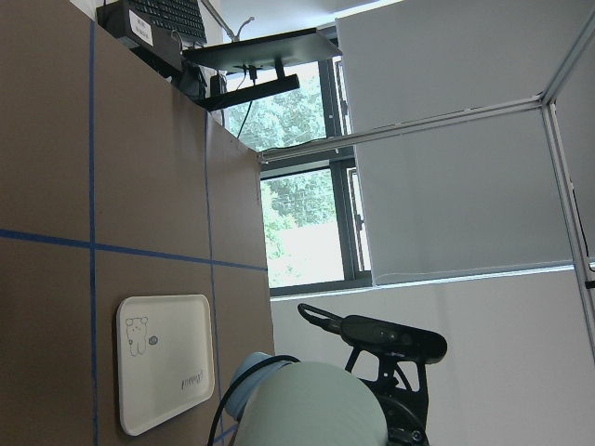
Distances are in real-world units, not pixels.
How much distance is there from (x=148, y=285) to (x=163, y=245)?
97mm

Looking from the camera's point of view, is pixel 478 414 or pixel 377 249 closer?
pixel 478 414

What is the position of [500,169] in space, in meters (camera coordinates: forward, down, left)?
(2.328, -0.299, -1.095)

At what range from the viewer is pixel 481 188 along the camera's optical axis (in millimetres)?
2351

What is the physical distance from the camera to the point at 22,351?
53.8 cm

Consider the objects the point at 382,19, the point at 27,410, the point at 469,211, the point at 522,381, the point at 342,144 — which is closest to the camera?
the point at 27,410

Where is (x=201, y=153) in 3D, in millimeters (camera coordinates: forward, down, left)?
(1083, -179, 242)

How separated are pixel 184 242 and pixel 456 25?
2.216 metres

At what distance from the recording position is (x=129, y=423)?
69.7 centimetres

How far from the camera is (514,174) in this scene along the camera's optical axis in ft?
7.563

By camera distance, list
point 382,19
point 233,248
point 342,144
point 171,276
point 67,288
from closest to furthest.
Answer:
point 67,288
point 171,276
point 233,248
point 342,144
point 382,19

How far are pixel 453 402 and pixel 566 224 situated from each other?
1.387 m

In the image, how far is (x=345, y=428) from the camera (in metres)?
0.250

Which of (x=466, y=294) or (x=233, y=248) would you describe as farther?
(x=466, y=294)

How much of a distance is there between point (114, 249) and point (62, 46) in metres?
0.331

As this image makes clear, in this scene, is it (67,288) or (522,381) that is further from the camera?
(522,381)

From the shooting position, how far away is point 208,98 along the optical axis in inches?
48.55

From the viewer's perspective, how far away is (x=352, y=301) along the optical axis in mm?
2432

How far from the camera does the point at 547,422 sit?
207.0cm

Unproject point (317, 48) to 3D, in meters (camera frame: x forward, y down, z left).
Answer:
(1.090, -0.445, -0.050)

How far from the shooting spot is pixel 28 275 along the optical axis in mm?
562

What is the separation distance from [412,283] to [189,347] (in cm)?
173.0

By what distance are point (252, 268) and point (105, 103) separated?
2.208 ft
